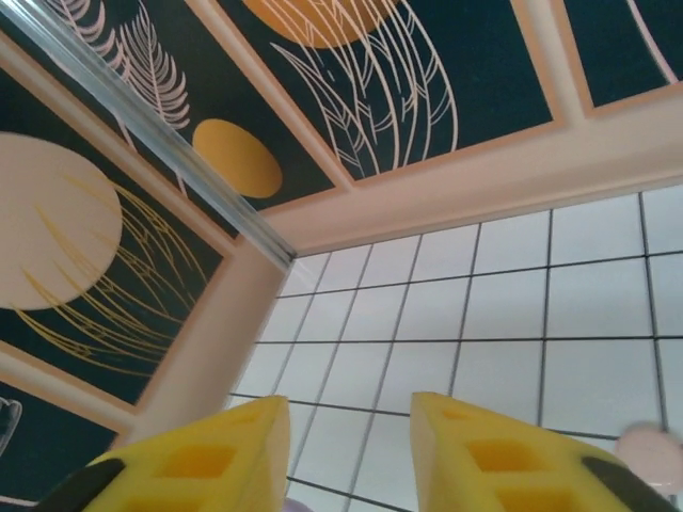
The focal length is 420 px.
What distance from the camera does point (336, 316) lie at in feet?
2.275

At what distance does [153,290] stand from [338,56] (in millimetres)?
484

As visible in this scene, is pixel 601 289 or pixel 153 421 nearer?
pixel 601 289

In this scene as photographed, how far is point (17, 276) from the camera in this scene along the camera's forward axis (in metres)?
0.579

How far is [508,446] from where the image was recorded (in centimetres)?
7.0

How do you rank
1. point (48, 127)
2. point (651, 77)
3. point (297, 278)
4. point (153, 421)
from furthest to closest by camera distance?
point (297, 278)
point (153, 421)
point (48, 127)
point (651, 77)

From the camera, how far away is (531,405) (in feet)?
1.402

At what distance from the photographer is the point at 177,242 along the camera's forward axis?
2.509 ft

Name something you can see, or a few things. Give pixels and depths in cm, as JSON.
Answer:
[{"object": "pale pink blob", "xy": [651, 453], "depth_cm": 33.2}, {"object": "white tiled tabletop", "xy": [502, 309], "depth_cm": 51.8}]

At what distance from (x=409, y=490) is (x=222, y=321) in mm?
490

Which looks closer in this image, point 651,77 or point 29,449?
point 651,77

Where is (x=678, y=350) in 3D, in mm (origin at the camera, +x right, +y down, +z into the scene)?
(308, 82, 382)

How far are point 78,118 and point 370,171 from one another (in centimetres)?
47.2

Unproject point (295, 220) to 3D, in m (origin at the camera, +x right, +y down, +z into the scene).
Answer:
(-0.093, -0.081, 0.848)

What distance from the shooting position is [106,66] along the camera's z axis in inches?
26.47

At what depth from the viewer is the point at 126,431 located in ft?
2.157

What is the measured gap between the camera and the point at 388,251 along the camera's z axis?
2.363 ft

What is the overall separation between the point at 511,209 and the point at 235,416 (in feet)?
1.993
